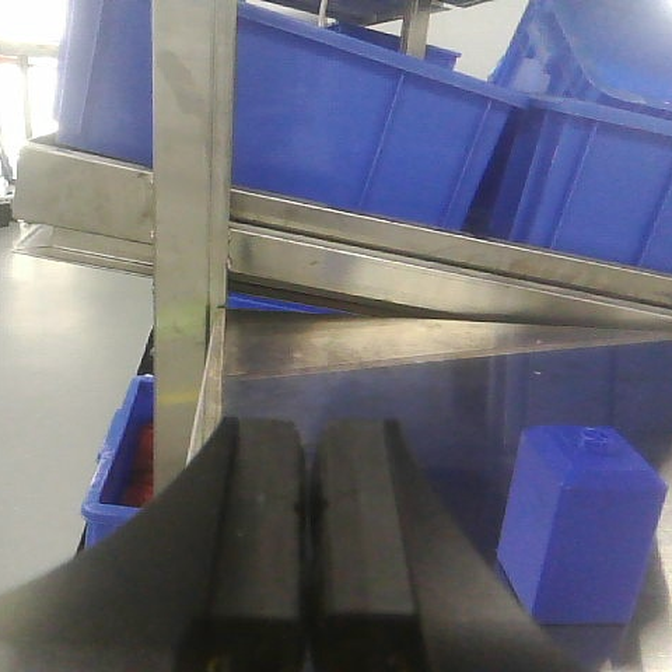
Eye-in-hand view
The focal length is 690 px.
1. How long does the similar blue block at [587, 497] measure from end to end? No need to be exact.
9 centimetres
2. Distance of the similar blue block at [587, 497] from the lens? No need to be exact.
28 centimetres
